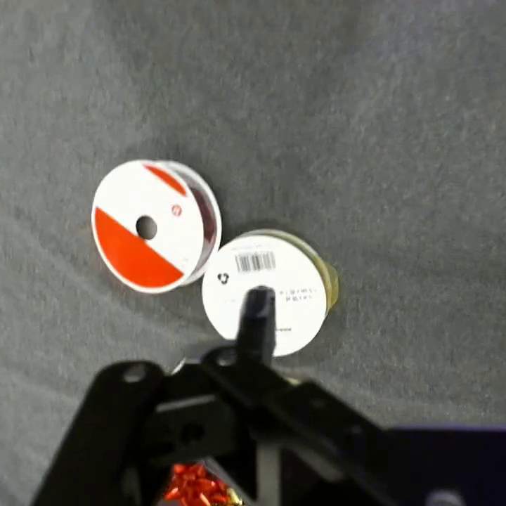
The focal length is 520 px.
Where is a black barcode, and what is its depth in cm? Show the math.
Position in the image: (254, 261)
Opposite edges: (237, 264), (275, 259)
Size in the image = sqrt((275 - 237)**2 + (264 - 259)**2) = 38 px
Real size ~ 3.0 cm
Depth = focal length * real size / size in the image = 520 * 3.0 / 38 = 41.1 cm
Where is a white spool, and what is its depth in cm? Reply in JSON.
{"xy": [294, 303], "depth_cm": 39.7}
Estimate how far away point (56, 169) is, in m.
0.422
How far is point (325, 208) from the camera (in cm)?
39.3
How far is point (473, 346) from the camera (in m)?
0.405
